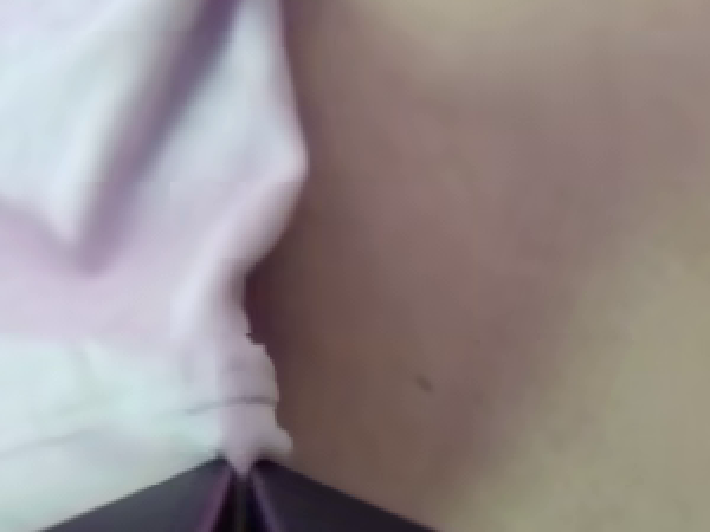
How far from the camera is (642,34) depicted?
150mm

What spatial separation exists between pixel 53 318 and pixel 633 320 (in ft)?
0.386

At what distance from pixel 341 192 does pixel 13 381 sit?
81 mm

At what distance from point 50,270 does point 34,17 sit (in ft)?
0.179

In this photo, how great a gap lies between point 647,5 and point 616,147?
0.097ft

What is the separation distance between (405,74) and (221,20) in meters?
0.038

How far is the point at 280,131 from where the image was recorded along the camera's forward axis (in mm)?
155

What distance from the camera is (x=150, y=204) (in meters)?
0.156

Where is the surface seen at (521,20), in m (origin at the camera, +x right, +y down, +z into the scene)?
(0.034, -0.048, 0.153)

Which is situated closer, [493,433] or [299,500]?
[299,500]

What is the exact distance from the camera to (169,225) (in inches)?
6.14

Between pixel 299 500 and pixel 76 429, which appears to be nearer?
pixel 299 500

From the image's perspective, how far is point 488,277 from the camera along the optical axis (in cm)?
15.8

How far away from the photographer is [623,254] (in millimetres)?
154

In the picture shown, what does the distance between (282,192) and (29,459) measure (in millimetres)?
81

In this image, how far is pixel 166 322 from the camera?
154 mm

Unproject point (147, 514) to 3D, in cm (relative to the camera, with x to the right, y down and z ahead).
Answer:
(-2.0, 2.5, 7.7)

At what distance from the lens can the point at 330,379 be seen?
0.164 meters

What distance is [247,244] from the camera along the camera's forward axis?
0.504 feet

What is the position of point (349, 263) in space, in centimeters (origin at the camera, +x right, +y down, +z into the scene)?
(-0.1, 0.0, 16.2)
